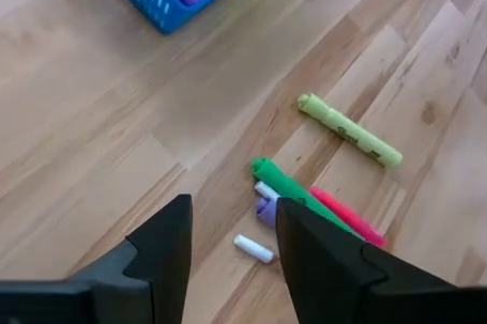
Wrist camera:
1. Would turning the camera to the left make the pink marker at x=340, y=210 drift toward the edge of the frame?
Yes
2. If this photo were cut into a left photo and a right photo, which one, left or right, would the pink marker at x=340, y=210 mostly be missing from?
Left
